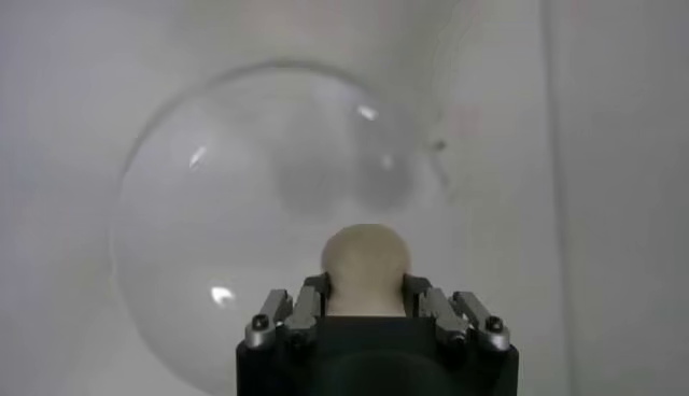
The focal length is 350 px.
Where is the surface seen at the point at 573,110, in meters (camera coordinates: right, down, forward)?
(0.256, -0.102, 0.399)

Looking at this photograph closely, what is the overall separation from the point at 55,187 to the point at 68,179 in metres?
0.013

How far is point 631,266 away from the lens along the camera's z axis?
40.2cm

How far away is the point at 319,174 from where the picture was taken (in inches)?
13.66

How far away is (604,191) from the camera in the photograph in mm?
399

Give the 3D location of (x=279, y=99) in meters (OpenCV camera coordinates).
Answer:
(-0.064, -0.092, 0.325)

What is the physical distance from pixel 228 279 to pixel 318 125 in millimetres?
168

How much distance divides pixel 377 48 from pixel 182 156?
0.719ft

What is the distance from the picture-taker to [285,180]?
0.341 m

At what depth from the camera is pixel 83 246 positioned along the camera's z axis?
0.309 meters

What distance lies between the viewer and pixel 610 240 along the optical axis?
1.313ft

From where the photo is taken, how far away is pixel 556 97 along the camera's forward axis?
1.314 ft

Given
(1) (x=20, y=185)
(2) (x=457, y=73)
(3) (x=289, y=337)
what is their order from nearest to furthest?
1. (3) (x=289, y=337)
2. (1) (x=20, y=185)
3. (2) (x=457, y=73)

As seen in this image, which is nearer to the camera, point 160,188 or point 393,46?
point 160,188

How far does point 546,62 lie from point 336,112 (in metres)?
0.258

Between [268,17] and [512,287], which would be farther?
[512,287]

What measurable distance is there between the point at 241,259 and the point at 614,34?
47.9 cm

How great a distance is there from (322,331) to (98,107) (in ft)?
0.992

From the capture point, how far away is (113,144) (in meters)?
0.315

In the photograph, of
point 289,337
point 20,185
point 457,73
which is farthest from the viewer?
point 457,73

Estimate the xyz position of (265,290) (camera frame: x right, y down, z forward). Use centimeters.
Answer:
(-7.9, 8.6, 33.7)

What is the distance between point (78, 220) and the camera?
0.308m

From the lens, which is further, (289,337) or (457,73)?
(457,73)
